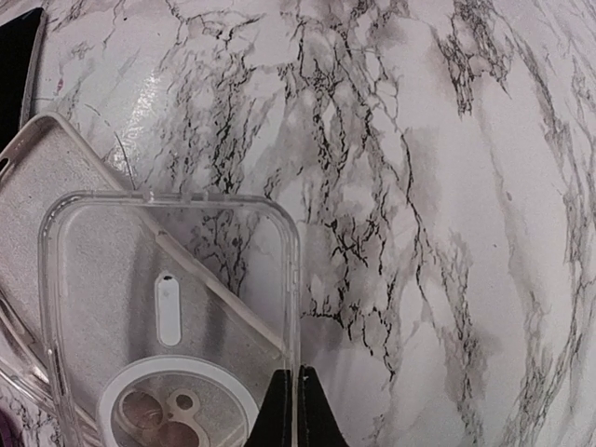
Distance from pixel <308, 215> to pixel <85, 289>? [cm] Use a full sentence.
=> The estimated distance from pixel <308, 215> to pixel <85, 289> is 9.8 centimeters.
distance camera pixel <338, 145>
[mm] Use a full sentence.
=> From the lens, pixel <338, 145> is about 153 millimeters away.
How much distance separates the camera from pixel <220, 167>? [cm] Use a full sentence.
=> Looking through the camera, pixel <220, 167> is about 14.5 centimeters away.
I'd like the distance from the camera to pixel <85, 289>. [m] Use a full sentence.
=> Pixel <85, 289> is at a depth of 0.097 meters.
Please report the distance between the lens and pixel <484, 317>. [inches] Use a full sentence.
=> Pixel <484, 317> is at a depth of 5.7 inches.
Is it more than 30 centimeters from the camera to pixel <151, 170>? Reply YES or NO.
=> NO
